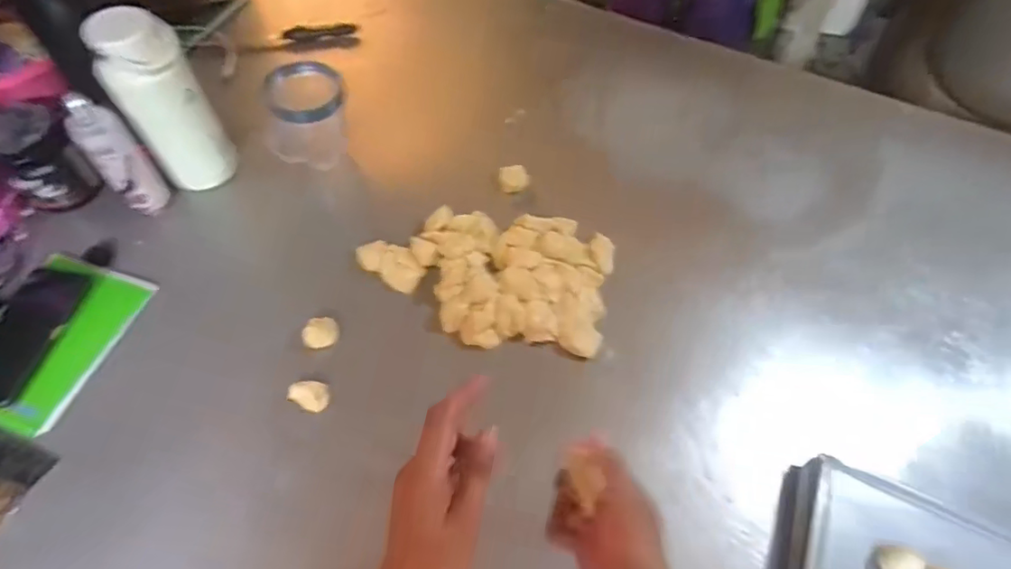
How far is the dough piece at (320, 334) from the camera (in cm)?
68.2
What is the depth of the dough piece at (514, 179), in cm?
82.0
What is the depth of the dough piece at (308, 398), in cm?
64.0
